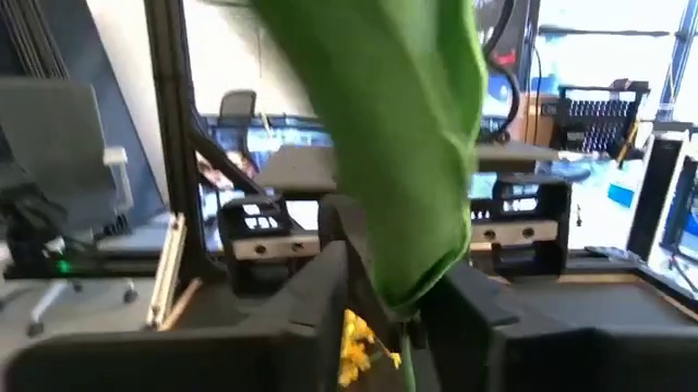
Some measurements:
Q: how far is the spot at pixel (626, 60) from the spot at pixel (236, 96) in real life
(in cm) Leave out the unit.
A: 345.7
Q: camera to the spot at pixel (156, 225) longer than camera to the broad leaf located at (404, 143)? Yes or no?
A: yes
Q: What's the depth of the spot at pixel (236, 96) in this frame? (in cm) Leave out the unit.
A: 294.3
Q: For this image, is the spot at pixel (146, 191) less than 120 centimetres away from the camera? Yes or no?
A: no
